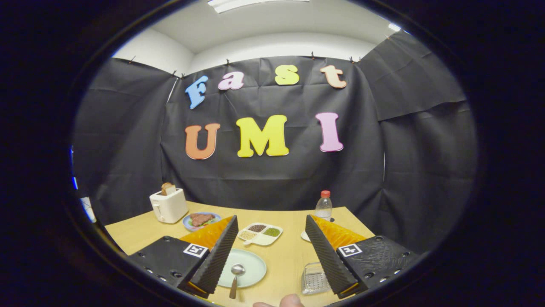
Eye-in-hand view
Estimate the distance from the camera to point (x=368, y=209). Answer: About 76.9 cm
Roughly how far is point (x=302, y=256) from point (x=368, y=209) in the actual scene? Answer: About 75.0 cm
From the camera, how far is point (x=348, y=116)? Answer: About 85.1 cm
What's the camera's distance to point (x=299, y=152)? Answer: About 88.2 cm
Is it the case that point (x=302, y=256) lies farther from the camera than point (x=251, y=117)? Answer: Nope
